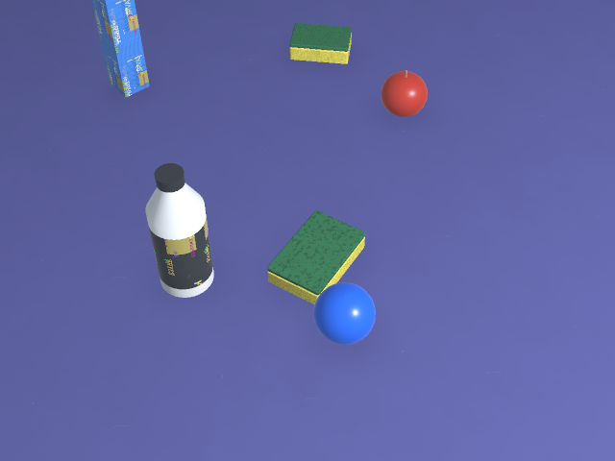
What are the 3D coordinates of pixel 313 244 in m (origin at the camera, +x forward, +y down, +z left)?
(0.969, 0.016, -0.007)

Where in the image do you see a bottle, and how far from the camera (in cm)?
(179,233), 87.1 cm

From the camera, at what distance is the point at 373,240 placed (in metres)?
1.009

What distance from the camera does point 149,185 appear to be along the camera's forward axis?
1.073 m

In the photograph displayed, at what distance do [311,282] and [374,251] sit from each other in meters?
0.106

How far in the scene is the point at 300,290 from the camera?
3.078 ft

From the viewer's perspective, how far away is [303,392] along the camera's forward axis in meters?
0.867

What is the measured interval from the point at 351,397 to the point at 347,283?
118mm

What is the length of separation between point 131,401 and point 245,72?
562mm

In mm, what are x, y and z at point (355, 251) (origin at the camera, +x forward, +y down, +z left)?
(974, 24, -56)

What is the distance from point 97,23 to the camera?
3.730ft

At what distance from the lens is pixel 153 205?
2.845ft

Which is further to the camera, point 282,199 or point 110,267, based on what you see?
point 282,199

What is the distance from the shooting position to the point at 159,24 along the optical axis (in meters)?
1.316

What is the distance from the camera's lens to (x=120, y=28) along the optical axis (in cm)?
111.6

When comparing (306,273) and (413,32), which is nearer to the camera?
(306,273)

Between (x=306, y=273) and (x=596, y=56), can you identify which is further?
(x=596, y=56)

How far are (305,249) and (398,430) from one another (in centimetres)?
23.9
